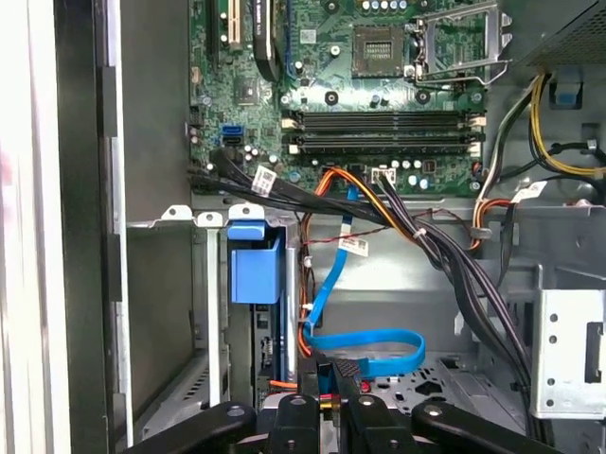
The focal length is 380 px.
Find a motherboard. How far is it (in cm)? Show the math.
Location: (306, 87)
Edge pixels: (190, 98), (484, 98)
Size in pixels = 484 - 190 = 294 px
True size ≈ 24.4 cm
Depth = focal length × true size / size in pixels = 380 × 24.4 / 294 = 31.5 cm
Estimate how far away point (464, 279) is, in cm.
23.0
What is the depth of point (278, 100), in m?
0.316
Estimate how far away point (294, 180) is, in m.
0.311
